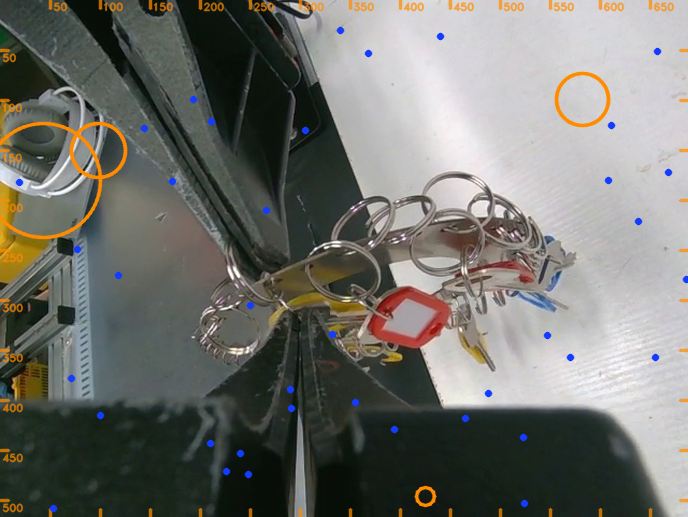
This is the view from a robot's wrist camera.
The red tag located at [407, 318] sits 4.0 cm from the gripper's fingertips.
